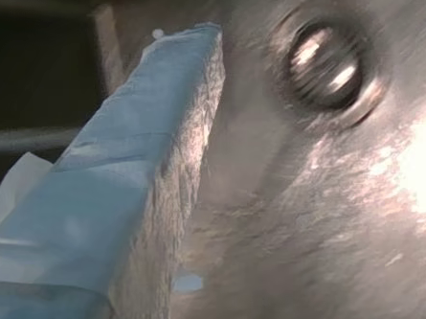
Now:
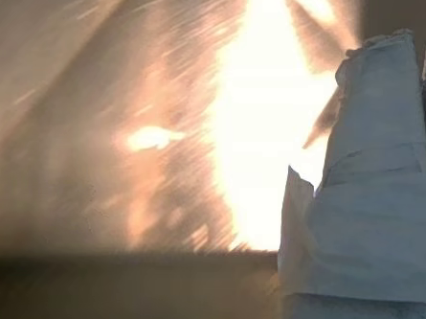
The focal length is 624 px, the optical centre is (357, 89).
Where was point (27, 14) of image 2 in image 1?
[217, 177]
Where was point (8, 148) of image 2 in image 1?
[216, 279]
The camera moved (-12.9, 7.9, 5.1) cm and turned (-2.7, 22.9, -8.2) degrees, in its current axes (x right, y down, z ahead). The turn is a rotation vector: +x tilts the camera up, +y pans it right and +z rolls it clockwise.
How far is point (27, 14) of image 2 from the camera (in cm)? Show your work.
Match in image 1: (217, 177)
Lens distortion: small
Without the rotation = (217, 177) rotated by (2.7, -22.9, 8.2) degrees = (-99, 116)
Shift in x = -99 − 27 = -126 px
Pixels from centre = -99 − 357 = -456 px
Depth = (focal length × move right − pixels from centre × move ahead) ÷ shift = (624 × (-12.9) − (-456) × 5.1) ÷ (-126) = (-8049.6 − (-2325.6)) ÷ (-126) = -5724 ÷ (-126) = 45.4 cm
